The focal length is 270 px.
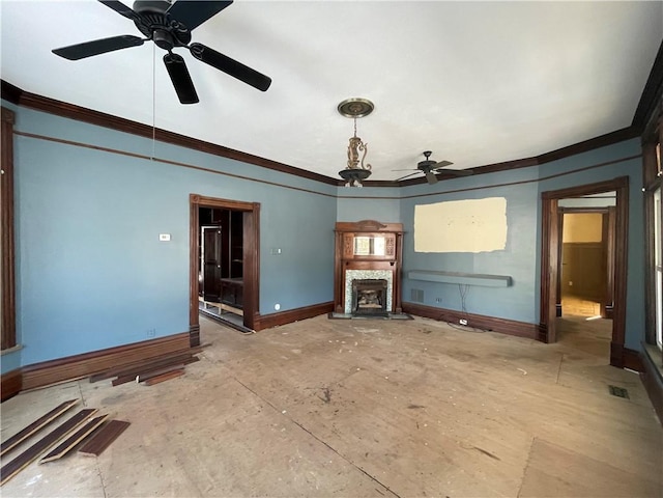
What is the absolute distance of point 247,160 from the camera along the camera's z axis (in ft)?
14.6

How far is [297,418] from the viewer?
7.50ft

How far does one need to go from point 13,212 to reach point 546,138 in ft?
20.1

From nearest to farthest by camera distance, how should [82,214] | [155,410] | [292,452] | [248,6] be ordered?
1. [248,6]
2. [292,452]
3. [155,410]
4. [82,214]

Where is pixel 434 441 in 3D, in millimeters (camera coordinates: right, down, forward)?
(779, 1452, 2033)

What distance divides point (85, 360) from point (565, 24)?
517cm

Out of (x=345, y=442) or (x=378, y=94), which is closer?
(x=345, y=442)

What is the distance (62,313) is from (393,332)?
437 cm

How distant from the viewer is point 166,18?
1.40 metres

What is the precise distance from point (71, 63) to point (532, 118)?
4455 millimetres

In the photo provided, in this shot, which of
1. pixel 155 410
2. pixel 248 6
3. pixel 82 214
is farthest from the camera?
pixel 82 214

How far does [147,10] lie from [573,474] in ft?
12.0

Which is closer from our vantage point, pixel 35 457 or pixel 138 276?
pixel 35 457

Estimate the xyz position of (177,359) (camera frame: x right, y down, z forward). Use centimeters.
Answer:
(-192, 138, 336)

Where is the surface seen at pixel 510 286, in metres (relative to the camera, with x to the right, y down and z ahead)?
(3.08, 0.65, 4.63)

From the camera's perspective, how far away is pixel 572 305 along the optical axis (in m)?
6.27

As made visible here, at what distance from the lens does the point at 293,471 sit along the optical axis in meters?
1.76

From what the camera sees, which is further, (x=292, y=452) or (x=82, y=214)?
(x=82, y=214)

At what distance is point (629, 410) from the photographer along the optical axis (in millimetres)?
2432

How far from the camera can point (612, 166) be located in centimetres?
345

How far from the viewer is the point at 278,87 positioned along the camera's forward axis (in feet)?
8.07

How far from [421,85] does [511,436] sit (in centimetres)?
298

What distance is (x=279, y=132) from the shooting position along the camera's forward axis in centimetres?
348
